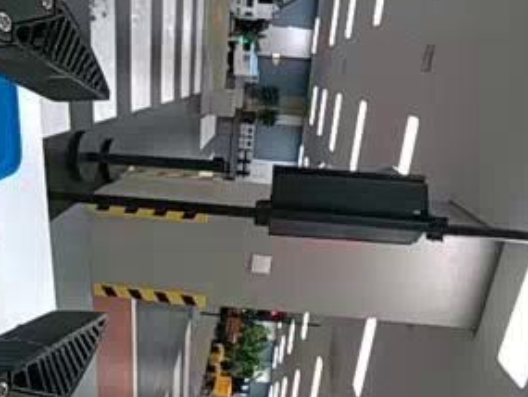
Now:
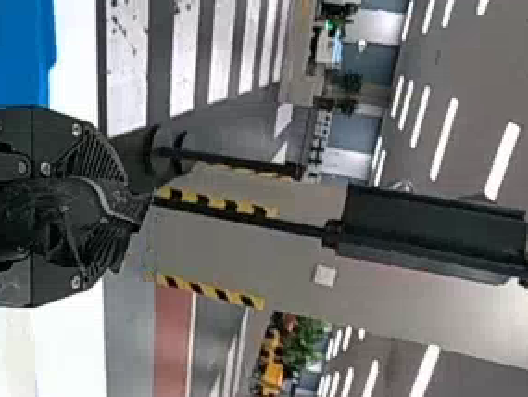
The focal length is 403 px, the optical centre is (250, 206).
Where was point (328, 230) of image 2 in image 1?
[259, 208]
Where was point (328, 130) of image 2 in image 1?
[252, 142]
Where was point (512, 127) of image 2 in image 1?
[412, 119]
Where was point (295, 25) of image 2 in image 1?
[211, 38]
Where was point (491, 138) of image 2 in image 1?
[397, 131]
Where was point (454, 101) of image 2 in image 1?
[363, 103]
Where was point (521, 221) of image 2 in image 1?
[422, 184]
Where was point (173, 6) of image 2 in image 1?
[89, 13]
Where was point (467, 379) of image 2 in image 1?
[400, 351]
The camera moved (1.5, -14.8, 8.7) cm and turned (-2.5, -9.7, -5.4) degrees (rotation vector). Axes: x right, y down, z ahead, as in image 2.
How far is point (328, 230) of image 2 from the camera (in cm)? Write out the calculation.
Same point in image 1: (259, 208)
Lens distortion: small
Corrected for the turn = (259, 208) rotated by (2.5, 9.7, 5.4) degrees = (329, 194)
Disparity in y = 194 - 230 = -36 px
Pixels from centre = 194 - 206 = -12 px
Depth = (focal length * move down - pixels from centre * move ahead) / disparity = (403 * (-14.8) - (-12) * 8.7) / (-36) = (-5964.4 - (-104.4)) / (-36) = -5860 / (-36) = 162.8 cm
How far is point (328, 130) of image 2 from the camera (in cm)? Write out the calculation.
Same point in image 1: (252, 142)
Lens distortion: small
Corrected for the turn = (252, 142) rotated by (2.5, 9.7, 5.4) degrees = (328, 126)
Disparity in y = 126 - 130 = -4 px, too small to triangulate
Depth ≈ 1316.3 cm
